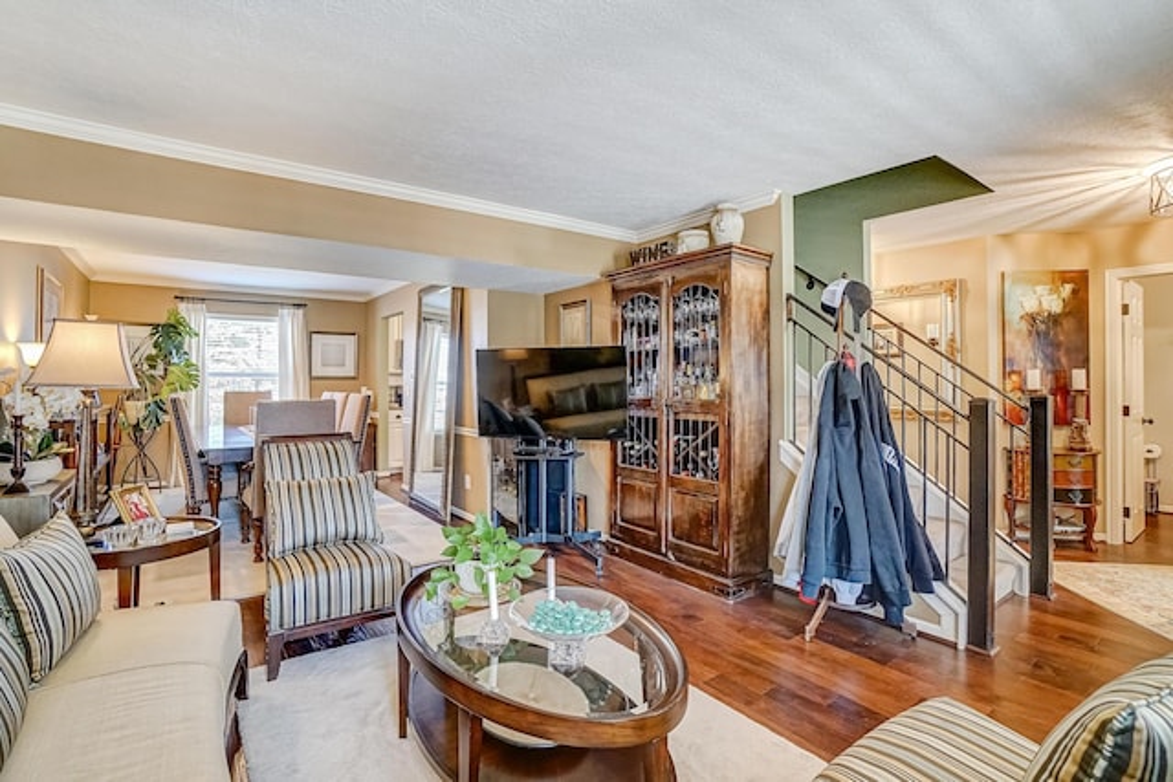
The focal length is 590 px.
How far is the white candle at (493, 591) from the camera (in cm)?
199.4
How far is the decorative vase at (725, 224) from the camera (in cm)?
369.9
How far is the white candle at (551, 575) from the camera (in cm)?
214.1
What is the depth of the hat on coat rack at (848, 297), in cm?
316.0
